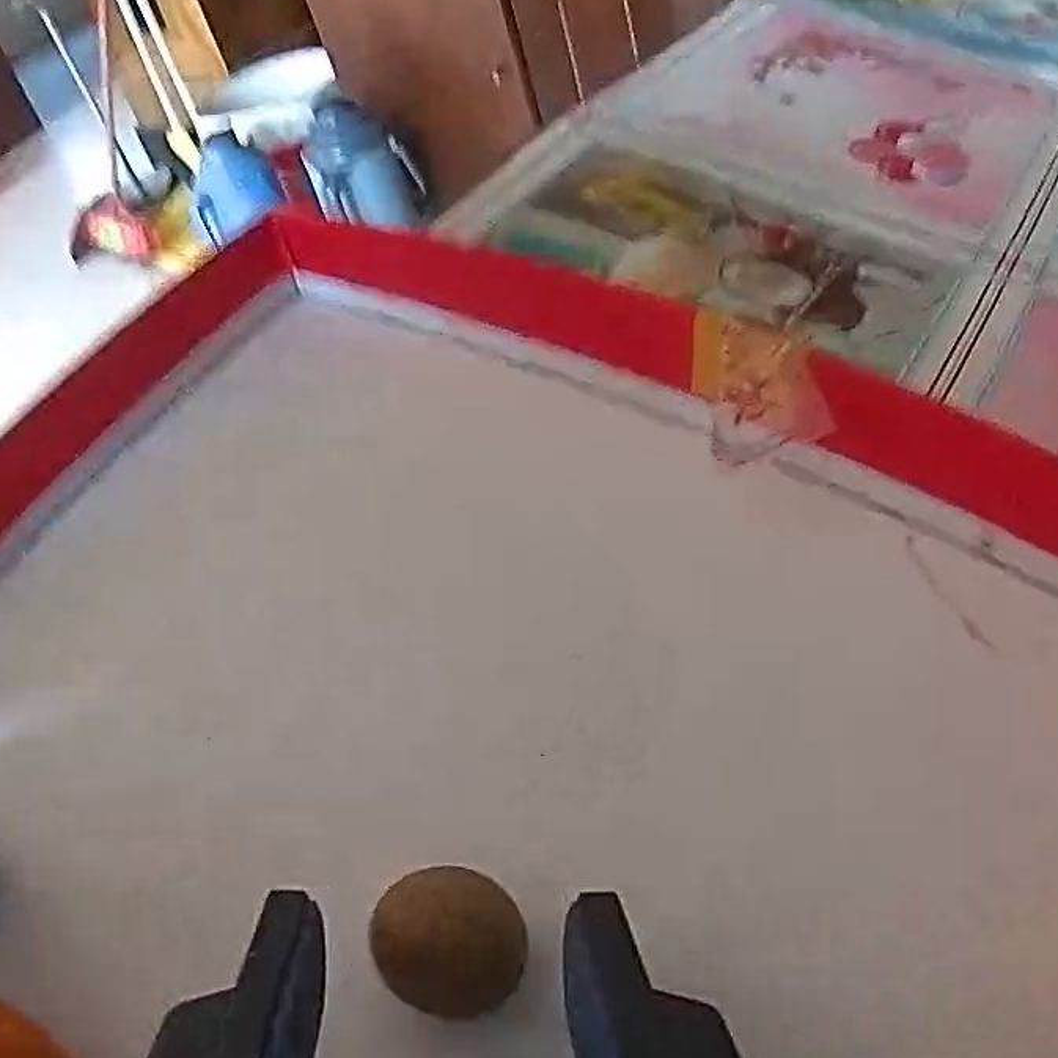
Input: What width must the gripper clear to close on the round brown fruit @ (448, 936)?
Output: 2.2 cm
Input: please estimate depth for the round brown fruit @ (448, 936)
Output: 12.7 cm
